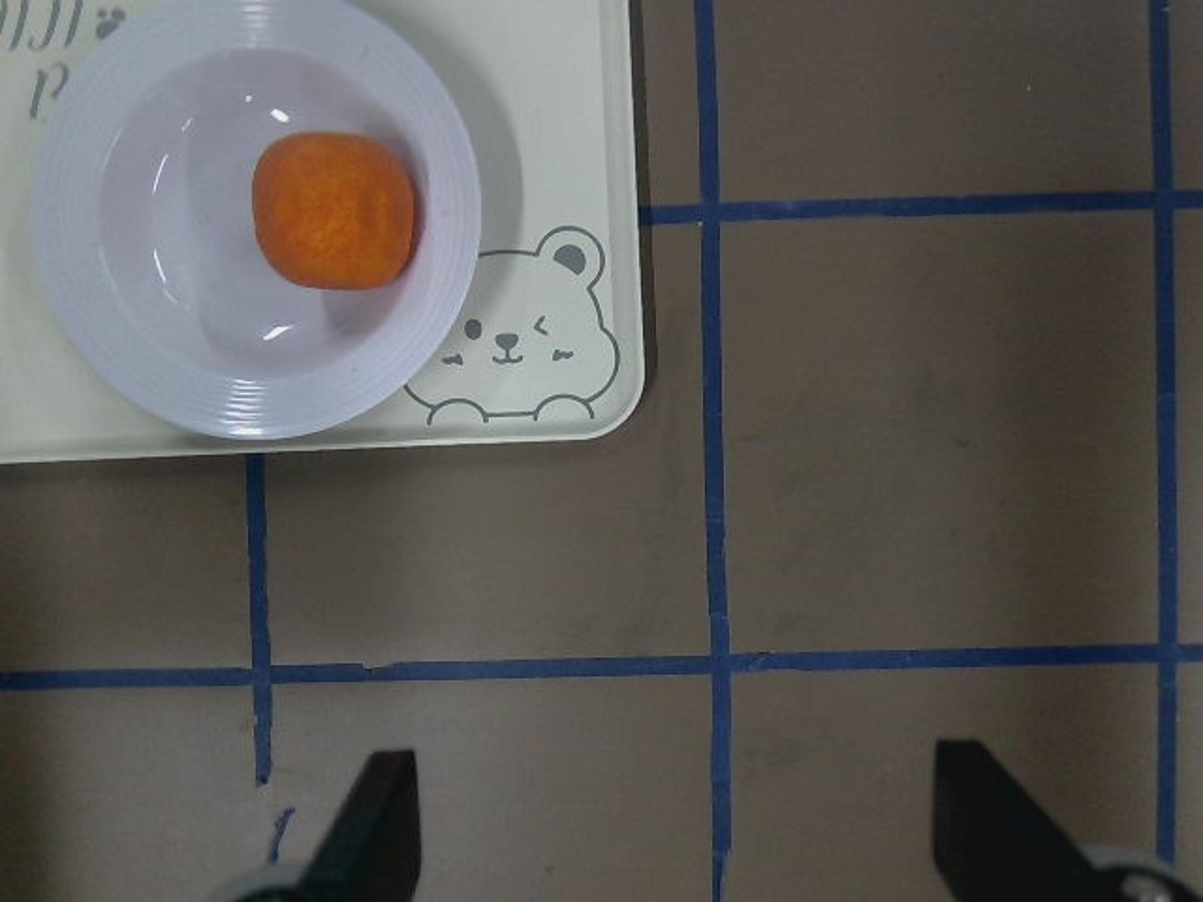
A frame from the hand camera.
What's the actual width across the orange? Round it. Reply in plain English. -> 3 inches or so.
The tray is how far from the camera? Round it. Reply in plain English. -> Maybe 18 inches.
How far back from the lens is the plate? Round it. Reply in plain English. -> That's 18 inches.
Along the viewing direction, how far away is the orange? Round it. Reply in plain English. -> It's 15 inches away.
